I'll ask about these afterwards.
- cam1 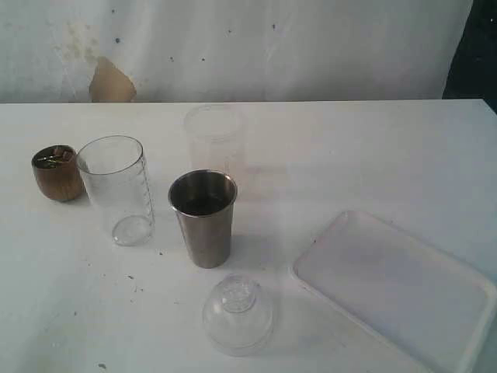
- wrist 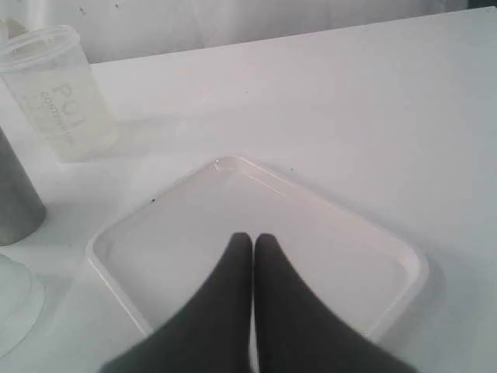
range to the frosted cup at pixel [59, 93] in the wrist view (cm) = 43.6
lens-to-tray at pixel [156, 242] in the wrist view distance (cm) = 34.9
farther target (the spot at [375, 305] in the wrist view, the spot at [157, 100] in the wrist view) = spot at [157, 100] in the wrist view
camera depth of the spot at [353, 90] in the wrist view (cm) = 51.0
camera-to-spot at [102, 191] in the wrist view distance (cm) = 42.8
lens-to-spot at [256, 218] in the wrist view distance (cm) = 35.0
